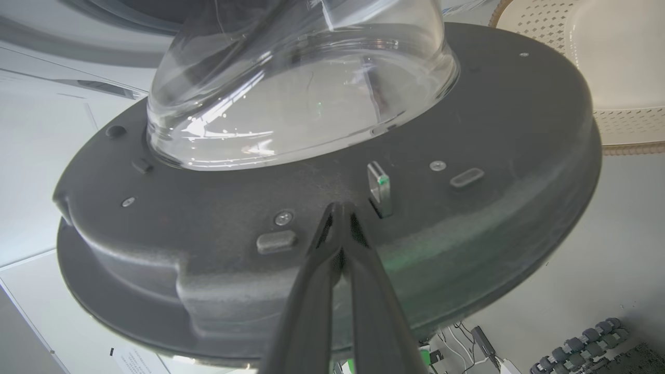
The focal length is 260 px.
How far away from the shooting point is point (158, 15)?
0.25m

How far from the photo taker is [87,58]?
0.859 feet

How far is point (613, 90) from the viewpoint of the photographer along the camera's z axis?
33.6 cm

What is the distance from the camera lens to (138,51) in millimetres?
287

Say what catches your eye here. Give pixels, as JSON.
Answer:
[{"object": "small latch hook", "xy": [379, 186]}, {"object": "glass bowl", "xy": [291, 94]}]

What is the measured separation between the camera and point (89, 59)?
26.5cm

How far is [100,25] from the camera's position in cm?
23.6

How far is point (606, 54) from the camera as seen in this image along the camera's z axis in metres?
0.33
